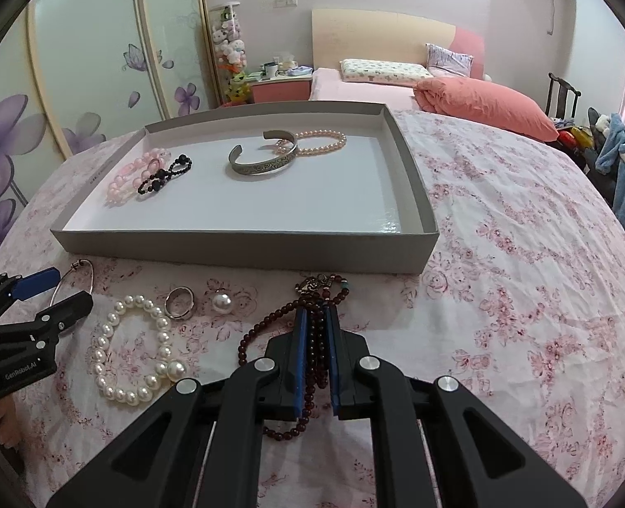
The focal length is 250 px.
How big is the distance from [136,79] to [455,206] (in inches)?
63.44

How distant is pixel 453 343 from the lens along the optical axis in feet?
0.376

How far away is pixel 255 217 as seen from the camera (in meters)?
0.180

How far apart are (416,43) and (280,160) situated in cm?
216.7

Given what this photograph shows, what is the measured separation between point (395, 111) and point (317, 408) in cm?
36.9

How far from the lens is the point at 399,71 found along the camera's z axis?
4.422 feet

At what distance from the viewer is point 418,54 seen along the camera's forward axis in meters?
1.455

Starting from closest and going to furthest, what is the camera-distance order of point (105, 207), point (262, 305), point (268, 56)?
point (262, 305)
point (105, 207)
point (268, 56)

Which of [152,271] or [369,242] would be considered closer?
[369,242]

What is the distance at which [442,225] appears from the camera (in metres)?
0.168

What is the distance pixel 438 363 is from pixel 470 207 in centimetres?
13.5

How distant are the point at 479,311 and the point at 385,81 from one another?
1748 mm

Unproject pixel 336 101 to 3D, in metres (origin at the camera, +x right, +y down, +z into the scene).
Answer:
(0.027, -0.170, 0.248)

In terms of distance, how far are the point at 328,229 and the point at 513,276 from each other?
13.7cm

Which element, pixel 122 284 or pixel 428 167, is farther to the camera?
pixel 428 167

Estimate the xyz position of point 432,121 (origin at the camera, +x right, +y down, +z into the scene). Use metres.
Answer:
(0.170, -0.189, 0.298)

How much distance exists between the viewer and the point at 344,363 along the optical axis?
7.4cm

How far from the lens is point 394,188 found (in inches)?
7.52

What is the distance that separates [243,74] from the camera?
1.629 m

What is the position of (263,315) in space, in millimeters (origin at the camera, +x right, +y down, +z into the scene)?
(-26, 33, 133)

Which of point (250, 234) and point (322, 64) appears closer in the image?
point (250, 234)

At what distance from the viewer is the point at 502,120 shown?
2.535 feet

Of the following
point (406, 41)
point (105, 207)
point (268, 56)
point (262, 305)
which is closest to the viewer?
point (262, 305)
